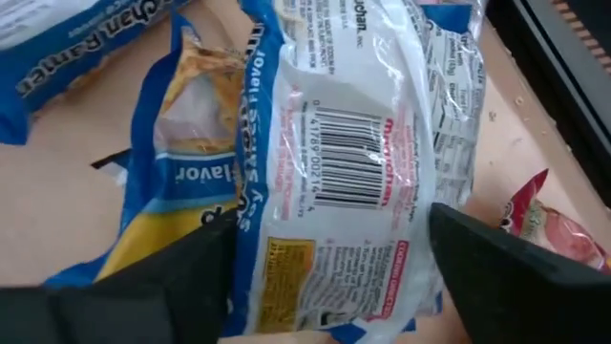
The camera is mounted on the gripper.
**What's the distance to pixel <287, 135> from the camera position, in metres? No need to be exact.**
0.09 metres from the camera.

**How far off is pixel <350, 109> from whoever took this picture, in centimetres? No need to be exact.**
Around 9 centimetres.

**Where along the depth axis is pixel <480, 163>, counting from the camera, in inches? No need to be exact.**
Looks like 8 inches.

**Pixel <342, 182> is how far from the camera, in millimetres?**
Pixel <342, 182> sits about 89 millimetres away.

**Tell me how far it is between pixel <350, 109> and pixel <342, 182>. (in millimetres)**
Around 22 millimetres.

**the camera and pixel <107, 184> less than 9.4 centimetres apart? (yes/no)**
no

